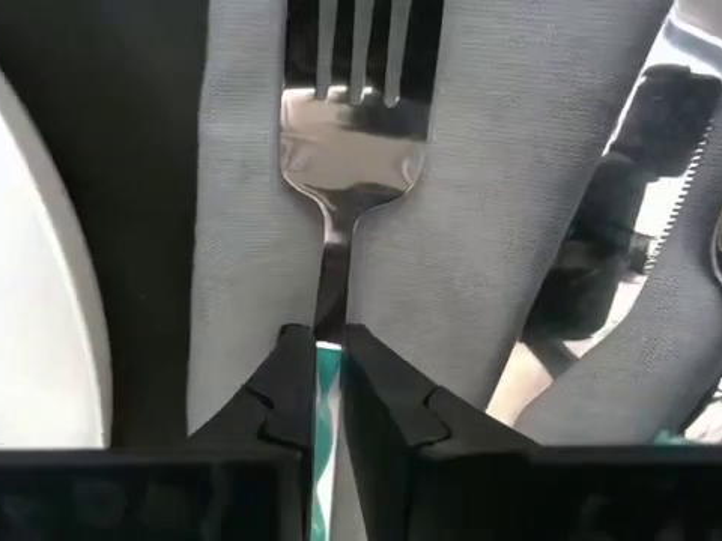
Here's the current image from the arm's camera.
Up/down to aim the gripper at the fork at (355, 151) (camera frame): Up
